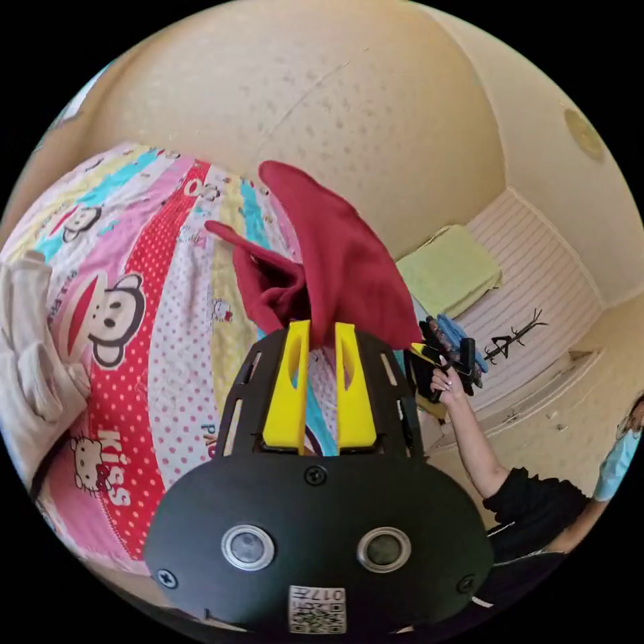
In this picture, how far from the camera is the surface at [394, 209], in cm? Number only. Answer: 166.4
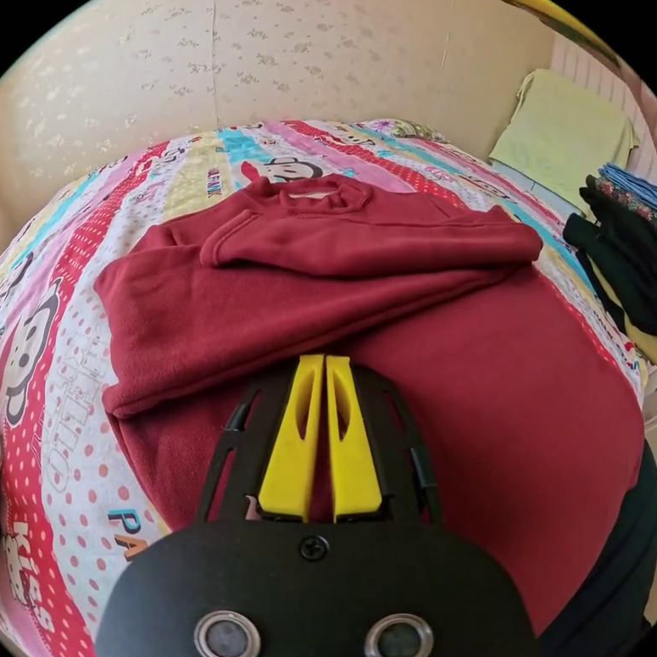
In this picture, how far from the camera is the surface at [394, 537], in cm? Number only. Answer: 4.1
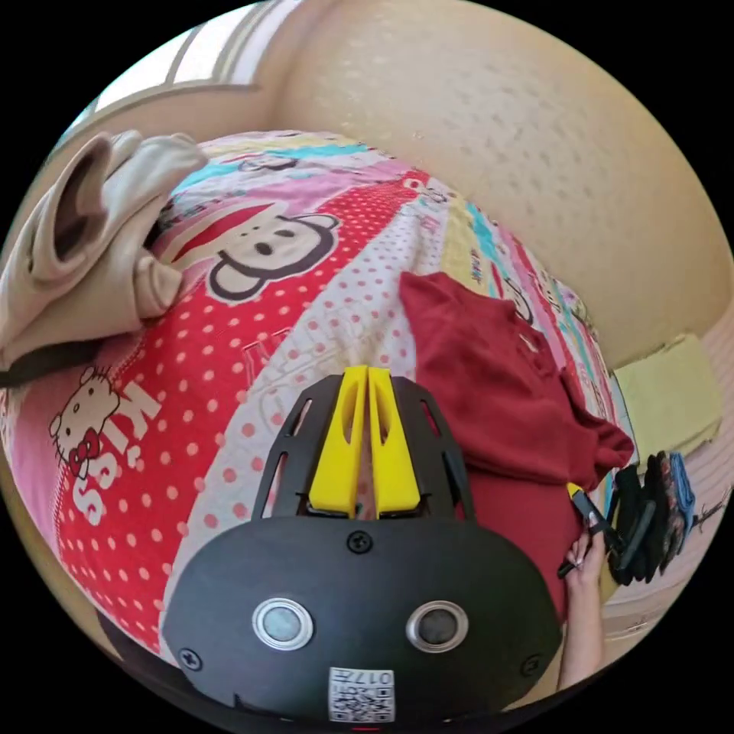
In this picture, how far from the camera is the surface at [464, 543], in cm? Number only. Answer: 4.4
